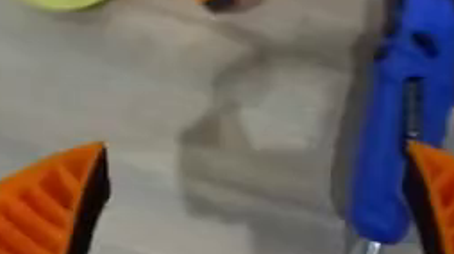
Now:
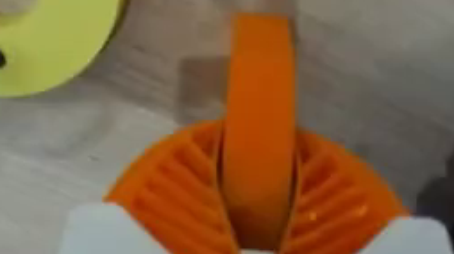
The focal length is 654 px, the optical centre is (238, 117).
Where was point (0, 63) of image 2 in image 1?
out of view
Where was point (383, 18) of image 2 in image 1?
out of view
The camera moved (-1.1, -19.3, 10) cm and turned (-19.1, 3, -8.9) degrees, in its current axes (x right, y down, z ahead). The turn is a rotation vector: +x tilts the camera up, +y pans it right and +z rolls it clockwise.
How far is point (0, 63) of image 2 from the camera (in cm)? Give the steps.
In image 1: out of view, so can't triangulate
Estimated depth ≈ 22.8 cm
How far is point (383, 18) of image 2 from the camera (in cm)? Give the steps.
In image 1: out of view, so can't triangulate
Estimated depth ≈ 24.0 cm
